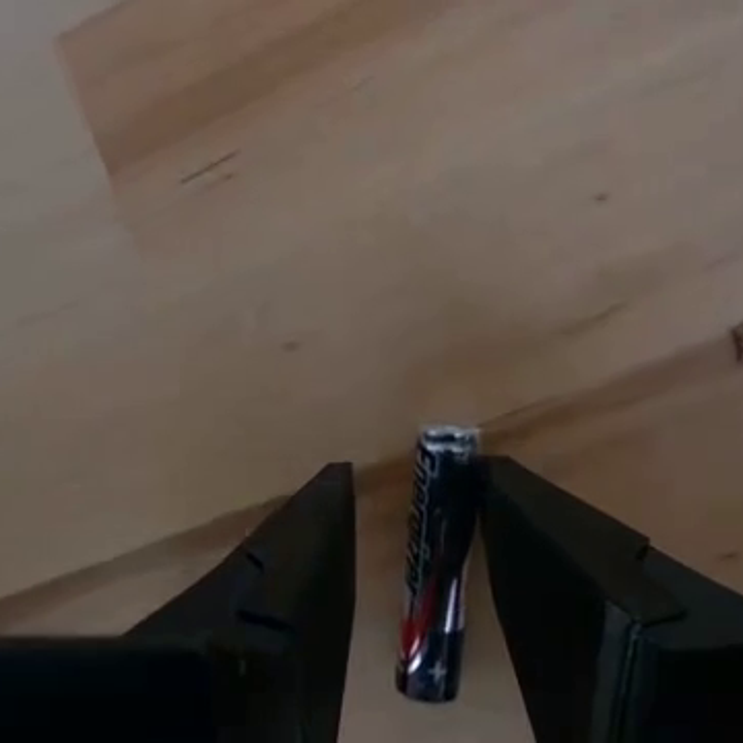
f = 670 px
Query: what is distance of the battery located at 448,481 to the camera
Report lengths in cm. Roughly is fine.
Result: Approximately 11 cm.
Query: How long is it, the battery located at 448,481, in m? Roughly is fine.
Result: Roughly 0.04 m at its longest.
